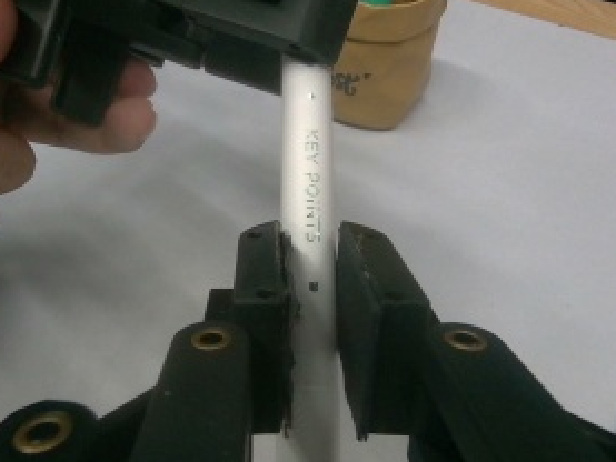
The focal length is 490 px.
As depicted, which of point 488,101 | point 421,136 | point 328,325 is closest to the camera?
point 328,325

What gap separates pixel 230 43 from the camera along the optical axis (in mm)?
150

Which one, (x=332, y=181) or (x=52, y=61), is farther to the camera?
(x=52, y=61)

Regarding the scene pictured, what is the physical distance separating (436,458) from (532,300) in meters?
0.169

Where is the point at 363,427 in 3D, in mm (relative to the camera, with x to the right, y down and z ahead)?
(9, 32, 79)

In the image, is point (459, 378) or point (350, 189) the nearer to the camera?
point (459, 378)

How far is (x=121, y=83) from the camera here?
15.9 cm

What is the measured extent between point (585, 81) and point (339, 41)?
0.893 feet

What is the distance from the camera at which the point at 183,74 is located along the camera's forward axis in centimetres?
33.5

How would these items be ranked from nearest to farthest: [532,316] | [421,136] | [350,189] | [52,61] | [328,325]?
[328,325]
[52,61]
[532,316]
[350,189]
[421,136]

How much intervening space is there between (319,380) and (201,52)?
0.112 metres

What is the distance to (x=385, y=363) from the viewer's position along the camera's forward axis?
2.92 inches

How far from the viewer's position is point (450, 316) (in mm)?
214

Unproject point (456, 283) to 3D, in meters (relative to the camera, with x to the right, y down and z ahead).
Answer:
(0.067, 0.024, 0.225)

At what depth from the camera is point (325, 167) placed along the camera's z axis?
93 millimetres

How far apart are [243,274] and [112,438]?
3.2 cm

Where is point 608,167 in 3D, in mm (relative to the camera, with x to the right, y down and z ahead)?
(158, -33, 272)

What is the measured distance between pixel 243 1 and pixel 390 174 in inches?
6.67

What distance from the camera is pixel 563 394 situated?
0.632 feet

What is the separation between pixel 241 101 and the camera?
0.314 metres

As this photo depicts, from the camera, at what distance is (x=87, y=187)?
26.5 cm

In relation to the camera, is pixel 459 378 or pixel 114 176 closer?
pixel 459 378

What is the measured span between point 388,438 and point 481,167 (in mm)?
158
